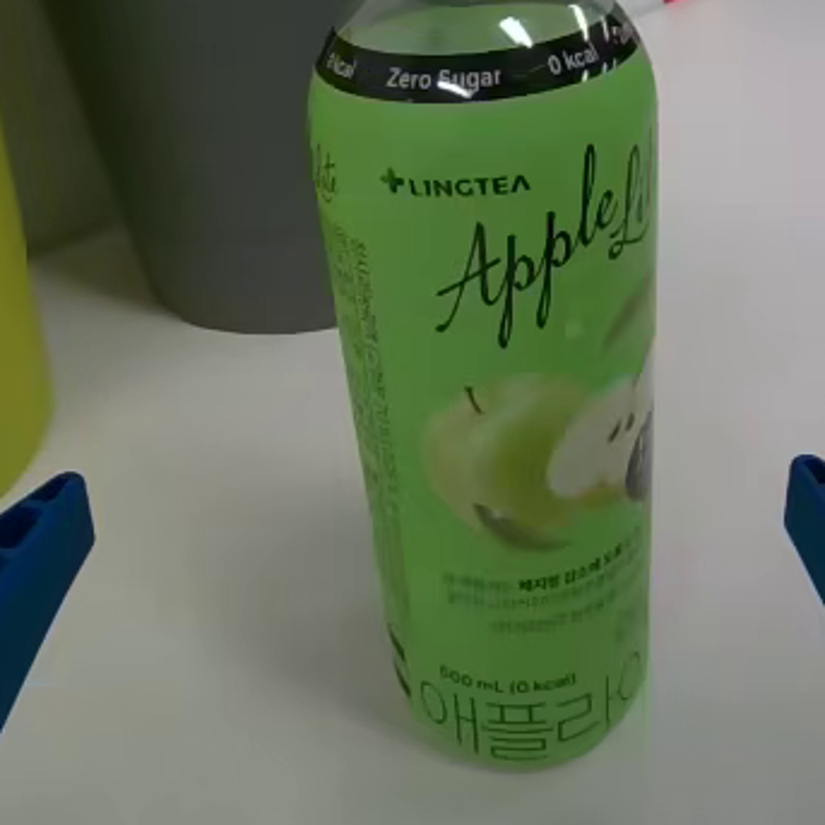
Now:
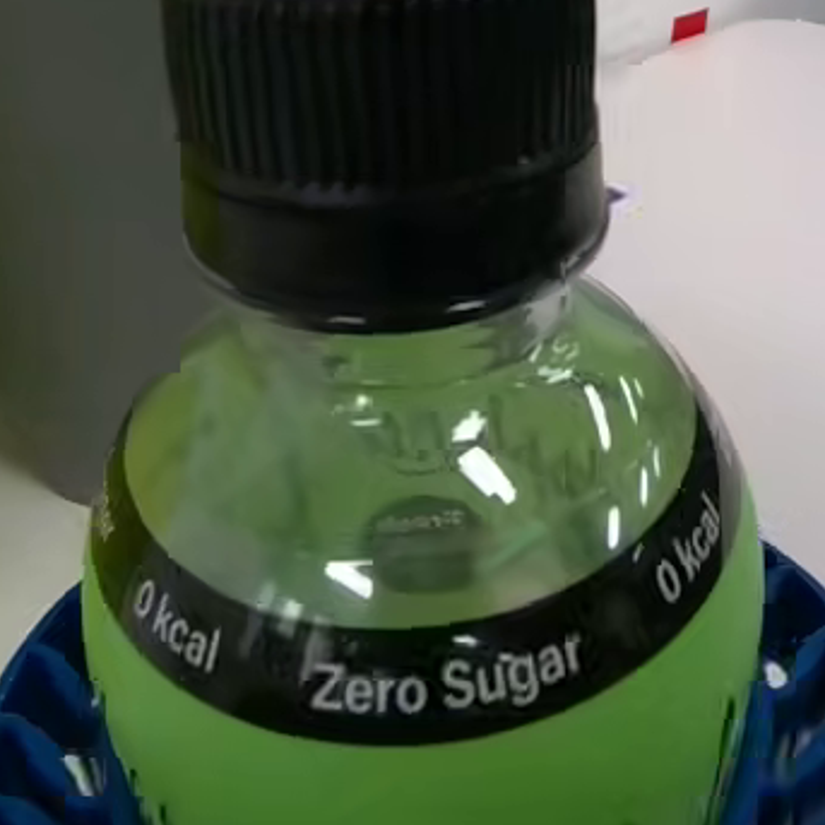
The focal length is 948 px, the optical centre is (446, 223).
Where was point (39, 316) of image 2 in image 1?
[187, 161]
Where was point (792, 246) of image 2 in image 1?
[765, 139]
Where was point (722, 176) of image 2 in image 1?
[707, 95]
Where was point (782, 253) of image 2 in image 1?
[757, 144]
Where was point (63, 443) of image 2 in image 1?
[198, 274]
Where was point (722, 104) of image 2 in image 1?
[708, 45]
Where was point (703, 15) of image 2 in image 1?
out of view
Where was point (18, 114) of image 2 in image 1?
out of view
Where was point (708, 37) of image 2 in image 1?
out of view
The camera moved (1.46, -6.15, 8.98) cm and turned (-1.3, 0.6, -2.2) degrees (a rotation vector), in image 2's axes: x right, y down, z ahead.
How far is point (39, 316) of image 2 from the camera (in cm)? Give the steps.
In image 1: (187, 161)
Lens distortion: small
Corrected for the turn = (187, 161) rotated by (1.3, -0.6, 2.2) degrees = (179, 129)
Disparity in y = 129 - 316 = -187 px
Pixels from centre = 129 - 223 = -94 px
Depth = (focal length · move down - pixels from centre · move ahead) / disparity = (948 · (-6.15) - (-94) · 8.98) / (-187) = (-5830.2 - (-844.12)) / (-187) = -4986.08 / (-187) = 26.7 cm
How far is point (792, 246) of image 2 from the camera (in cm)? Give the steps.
In image 1: (765, 139)
Lens distortion: small
Corrected for the turn = (765, 139) rotated by (1.3, -0.6, 2.2) degrees = (758, 130)
Disparity in y = 130 - 246 = -116 px
Pixels from centre = 130 - 223 = -93 px
Depth = (focal length · move down - pixels from centre · move ahead) / disparity = (948 · (-6.15) - (-93) · 8.98) / (-116) = (-5830.2 - (-835.14)) / (-116) = -4995.06 / (-116) = 43.1 cm
